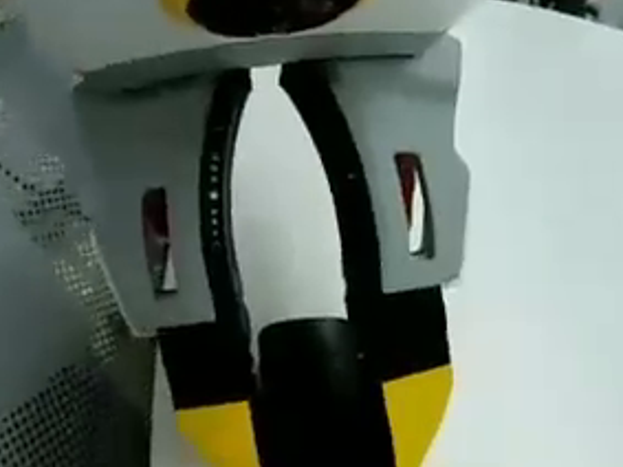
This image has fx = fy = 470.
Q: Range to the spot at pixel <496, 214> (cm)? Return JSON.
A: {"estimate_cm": 24.2}
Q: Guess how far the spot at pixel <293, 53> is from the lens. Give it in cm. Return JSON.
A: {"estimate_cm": 10.2}
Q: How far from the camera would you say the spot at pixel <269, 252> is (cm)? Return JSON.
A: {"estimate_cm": 22.2}
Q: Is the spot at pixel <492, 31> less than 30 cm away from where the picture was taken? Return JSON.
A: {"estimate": false}
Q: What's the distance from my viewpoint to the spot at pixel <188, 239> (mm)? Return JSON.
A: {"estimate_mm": 112}
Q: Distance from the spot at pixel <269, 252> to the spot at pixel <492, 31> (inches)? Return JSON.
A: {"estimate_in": 17.4}
